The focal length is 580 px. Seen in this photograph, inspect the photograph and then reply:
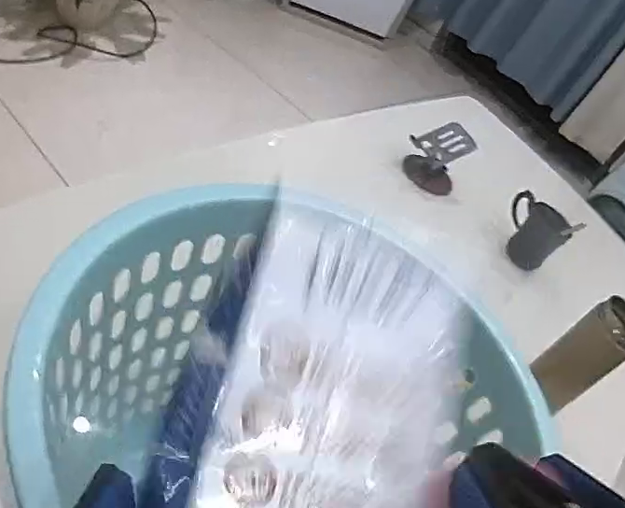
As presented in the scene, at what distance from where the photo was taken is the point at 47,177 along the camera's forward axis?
1.14 meters

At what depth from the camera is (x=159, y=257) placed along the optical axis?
11.23 inches

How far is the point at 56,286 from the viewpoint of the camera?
0.727 feet

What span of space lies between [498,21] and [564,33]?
0.30 meters

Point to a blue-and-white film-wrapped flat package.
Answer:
(295, 457)

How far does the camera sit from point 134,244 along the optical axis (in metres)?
0.26

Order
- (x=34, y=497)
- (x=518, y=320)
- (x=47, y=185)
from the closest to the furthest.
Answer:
(x=34, y=497)
(x=518, y=320)
(x=47, y=185)

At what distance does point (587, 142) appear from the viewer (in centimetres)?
222.6

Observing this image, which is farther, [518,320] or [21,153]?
[21,153]

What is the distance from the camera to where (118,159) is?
4.159 feet

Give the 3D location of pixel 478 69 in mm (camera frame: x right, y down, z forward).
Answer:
(774, -881, 2535)

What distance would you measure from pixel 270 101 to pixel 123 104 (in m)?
0.47

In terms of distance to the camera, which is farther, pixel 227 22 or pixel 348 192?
pixel 227 22

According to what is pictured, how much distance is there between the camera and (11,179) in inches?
43.10

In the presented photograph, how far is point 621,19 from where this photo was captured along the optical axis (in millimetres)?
1941

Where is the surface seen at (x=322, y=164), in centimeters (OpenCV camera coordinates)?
(1.5, -13.0, 83.0)

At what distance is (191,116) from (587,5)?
1688 mm

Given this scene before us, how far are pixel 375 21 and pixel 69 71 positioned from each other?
1.36 meters
